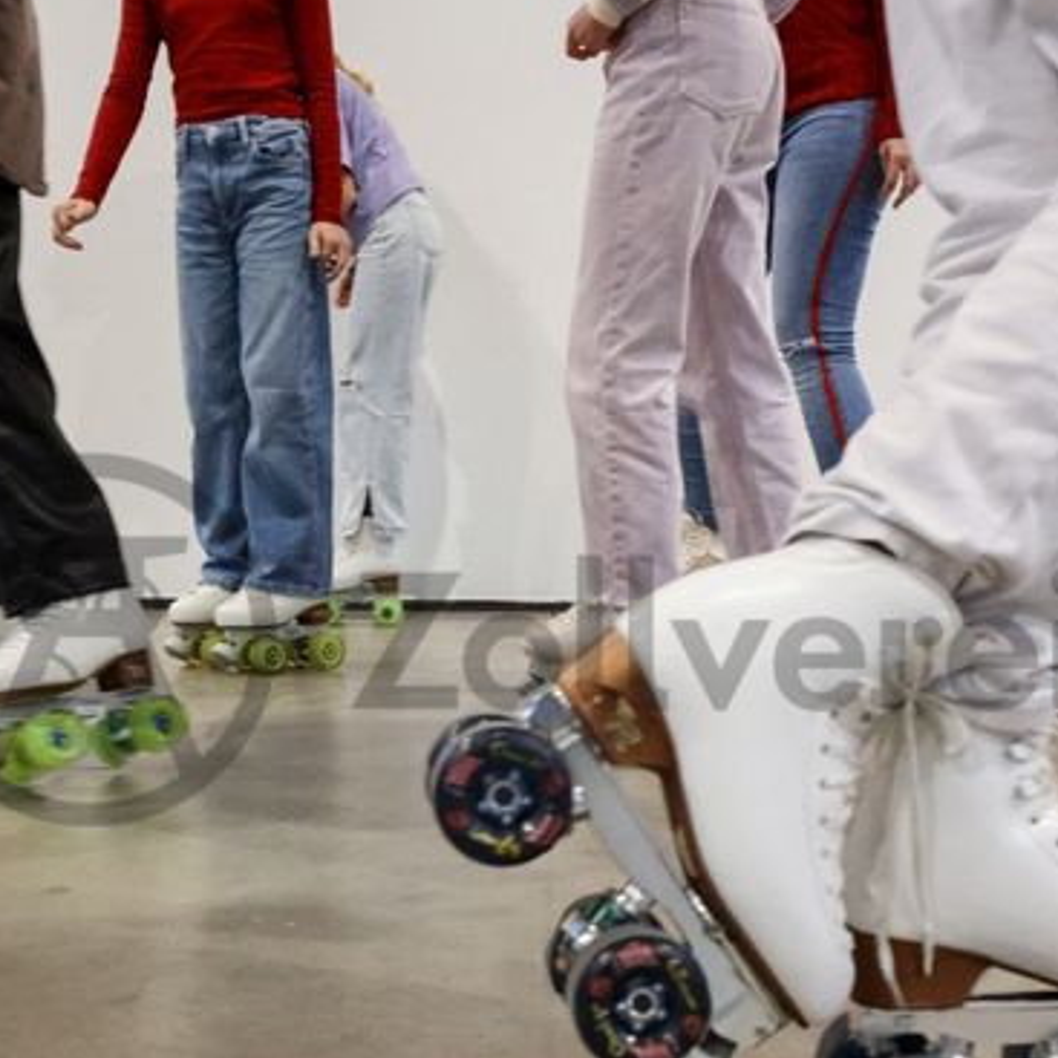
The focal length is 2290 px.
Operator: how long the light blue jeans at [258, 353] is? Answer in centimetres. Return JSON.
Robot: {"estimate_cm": 87}
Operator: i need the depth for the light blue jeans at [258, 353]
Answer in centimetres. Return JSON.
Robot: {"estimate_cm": 417}
